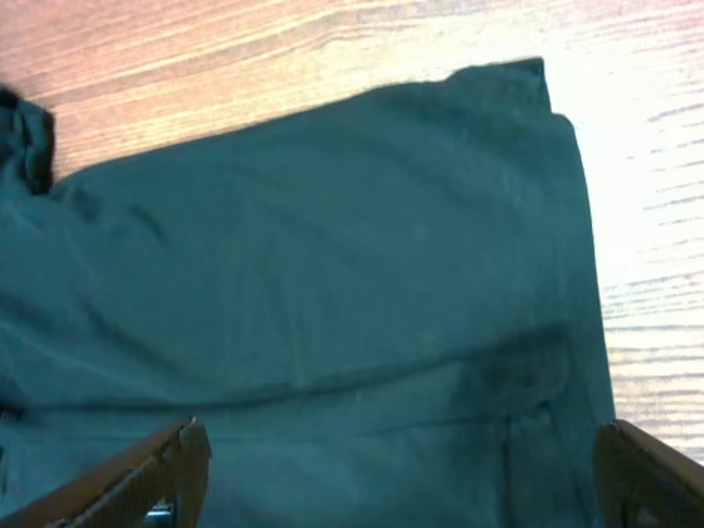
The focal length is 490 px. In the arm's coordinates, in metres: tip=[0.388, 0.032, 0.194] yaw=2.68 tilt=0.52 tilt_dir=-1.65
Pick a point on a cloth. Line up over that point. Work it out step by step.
Cloth: at (305, 278)
Spot straight below the gripper: (470, 342)
Gap right in the image ≈ -0.107 m
Gap up in the image ≈ 0.038 m
Image right, in the arm's axes = (cos(yaw), sin(yaw)) = (cos(2.68), sin(2.68)) = (-0.895, 0.445)
Image up, in the arm's axes = (-sin(yaw), cos(yaw)) = (-0.445, -0.895)
Move = gap right · image right + gap up · image up = -0.107 · (-0.895, 0.445) + 0.038 · (-0.445, -0.895) = (0.079, -0.082) m
Goal = tip + move = (0.388, 0.032) + (0.079, -0.082) = (0.467, -0.050) m
Length of the move = √(0.079² + (-0.082)²) = 0.114 m
Lined up to begin with (within 0.02 m)? 0.114 ≥ 0.02, so no
